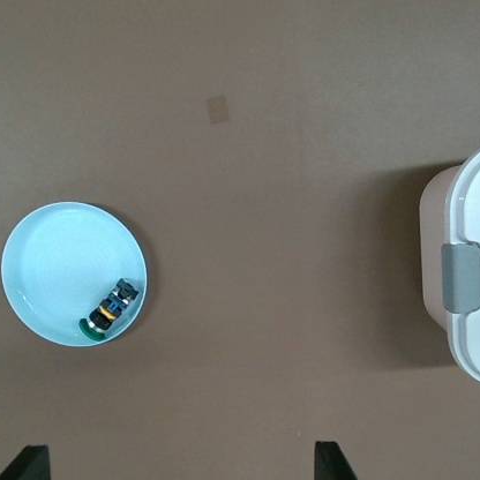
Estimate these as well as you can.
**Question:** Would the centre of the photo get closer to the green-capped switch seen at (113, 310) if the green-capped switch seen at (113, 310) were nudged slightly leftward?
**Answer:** No

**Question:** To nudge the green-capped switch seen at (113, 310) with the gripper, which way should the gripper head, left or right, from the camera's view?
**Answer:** Left

